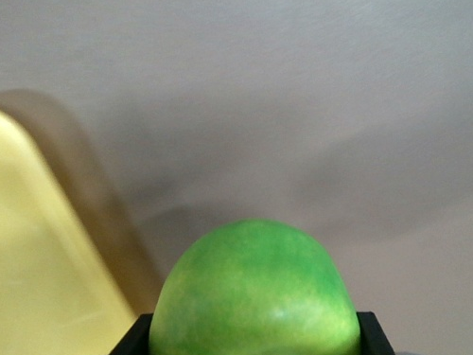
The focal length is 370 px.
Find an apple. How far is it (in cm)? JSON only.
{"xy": [254, 315], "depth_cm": 11.4}
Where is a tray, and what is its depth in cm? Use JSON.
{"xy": [24, 273], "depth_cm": 26.9}
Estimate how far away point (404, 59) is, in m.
0.229
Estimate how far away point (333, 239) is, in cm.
27.2
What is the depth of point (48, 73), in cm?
22.4
